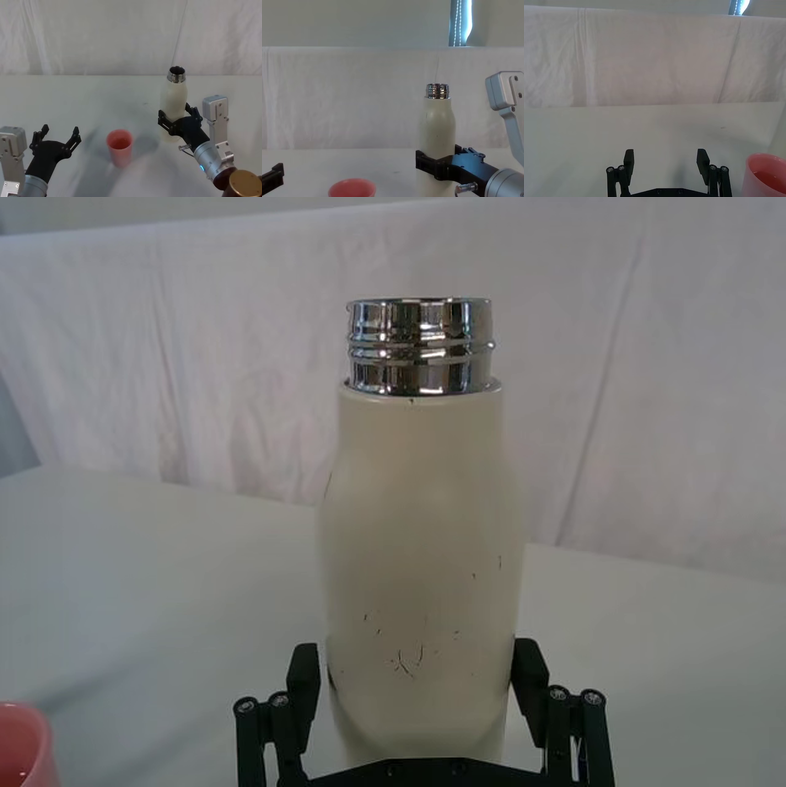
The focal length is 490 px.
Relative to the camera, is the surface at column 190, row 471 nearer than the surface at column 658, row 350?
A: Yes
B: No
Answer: B
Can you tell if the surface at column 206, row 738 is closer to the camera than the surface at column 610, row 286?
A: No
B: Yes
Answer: B
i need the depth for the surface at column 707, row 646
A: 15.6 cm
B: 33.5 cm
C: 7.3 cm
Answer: B
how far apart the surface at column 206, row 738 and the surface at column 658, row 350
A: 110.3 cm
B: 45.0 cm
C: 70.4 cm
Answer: B
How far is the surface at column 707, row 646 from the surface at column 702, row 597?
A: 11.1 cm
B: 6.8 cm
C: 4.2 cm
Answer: B
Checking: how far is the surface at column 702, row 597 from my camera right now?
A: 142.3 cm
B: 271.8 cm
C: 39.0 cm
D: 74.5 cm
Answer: C
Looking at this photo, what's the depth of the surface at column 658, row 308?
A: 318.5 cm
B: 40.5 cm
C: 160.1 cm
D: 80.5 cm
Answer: B
